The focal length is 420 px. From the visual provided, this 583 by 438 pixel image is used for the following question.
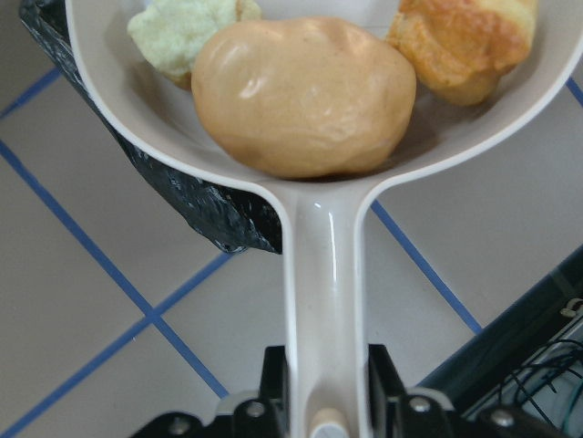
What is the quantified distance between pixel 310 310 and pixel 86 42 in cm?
14.2

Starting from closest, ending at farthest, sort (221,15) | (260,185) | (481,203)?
(260,185) → (221,15) → (481,203)

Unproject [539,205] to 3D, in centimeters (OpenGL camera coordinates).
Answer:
(25.0, 1.3, -42.9)

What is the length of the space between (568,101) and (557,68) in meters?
0.33

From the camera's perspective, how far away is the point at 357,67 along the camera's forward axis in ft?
0.51

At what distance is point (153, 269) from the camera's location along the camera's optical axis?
1.329 ft

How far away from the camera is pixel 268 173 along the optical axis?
17.7 cm

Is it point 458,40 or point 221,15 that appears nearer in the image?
point 458,40

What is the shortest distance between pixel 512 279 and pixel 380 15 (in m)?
0.33

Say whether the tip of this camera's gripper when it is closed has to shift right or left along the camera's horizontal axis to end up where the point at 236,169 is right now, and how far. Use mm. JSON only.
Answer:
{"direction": "left", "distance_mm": 36}

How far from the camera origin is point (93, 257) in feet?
1.31

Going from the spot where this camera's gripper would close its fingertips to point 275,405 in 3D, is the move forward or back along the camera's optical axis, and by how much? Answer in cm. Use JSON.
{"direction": "back", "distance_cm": 4.1}

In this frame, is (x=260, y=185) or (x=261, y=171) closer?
(x=260, y=185)

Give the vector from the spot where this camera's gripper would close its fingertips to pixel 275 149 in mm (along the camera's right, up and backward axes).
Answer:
(-19, 84, -1)

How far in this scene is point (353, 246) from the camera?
0.485 ft

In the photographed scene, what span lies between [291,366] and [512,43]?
0.15 metres

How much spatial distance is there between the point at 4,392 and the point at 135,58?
37.4 cm

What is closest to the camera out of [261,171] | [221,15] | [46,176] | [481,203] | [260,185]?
[260,185]

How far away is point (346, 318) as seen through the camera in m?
0.15

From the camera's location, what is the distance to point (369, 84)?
155 millimetres

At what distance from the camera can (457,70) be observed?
176 mm

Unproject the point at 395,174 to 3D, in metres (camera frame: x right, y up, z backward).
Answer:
(0.037, 0.016, -0.155)

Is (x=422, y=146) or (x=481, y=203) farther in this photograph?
(x=481, y=203)

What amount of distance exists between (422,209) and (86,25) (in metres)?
0.33

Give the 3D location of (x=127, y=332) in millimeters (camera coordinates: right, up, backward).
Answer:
(-160, -109, -408)

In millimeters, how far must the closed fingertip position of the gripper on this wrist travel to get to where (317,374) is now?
16

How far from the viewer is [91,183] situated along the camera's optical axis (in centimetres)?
39.3
